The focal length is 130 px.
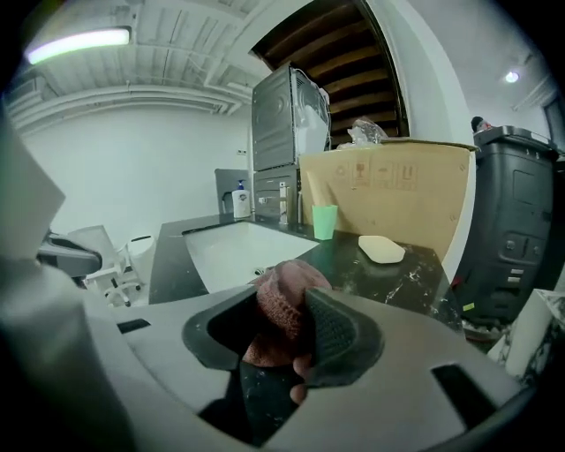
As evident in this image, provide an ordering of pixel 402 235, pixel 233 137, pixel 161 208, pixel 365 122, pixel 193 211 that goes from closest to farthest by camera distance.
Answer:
pixel 402 235 → pixel 365 122 → pixel 161 208 → pixel 193 211 → pixel 233 137

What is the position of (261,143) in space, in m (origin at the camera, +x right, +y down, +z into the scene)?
(-0.180, -0.625, 0.995)

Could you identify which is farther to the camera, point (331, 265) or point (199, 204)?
point (199, 204)

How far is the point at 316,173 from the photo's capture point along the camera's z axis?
17.01 inches

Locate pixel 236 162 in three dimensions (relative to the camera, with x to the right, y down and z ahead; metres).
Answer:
(-0.929, -1.117, 2.409)

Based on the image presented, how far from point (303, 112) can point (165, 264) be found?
3.604 feet

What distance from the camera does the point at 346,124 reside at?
5.126 ft

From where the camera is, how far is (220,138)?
210.2cm

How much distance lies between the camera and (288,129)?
796mm

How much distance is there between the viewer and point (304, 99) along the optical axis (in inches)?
30.50

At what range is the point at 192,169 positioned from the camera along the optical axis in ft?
6.119

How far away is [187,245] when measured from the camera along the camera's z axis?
1.163ft

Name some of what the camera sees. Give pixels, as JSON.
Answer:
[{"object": "towel", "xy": [281, 305]}]

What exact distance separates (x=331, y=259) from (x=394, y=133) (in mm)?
2170

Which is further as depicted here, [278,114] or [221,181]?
[221,181]

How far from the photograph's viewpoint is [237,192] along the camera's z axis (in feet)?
2.159

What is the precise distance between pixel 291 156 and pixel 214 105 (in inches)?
87.82

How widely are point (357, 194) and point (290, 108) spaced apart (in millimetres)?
797
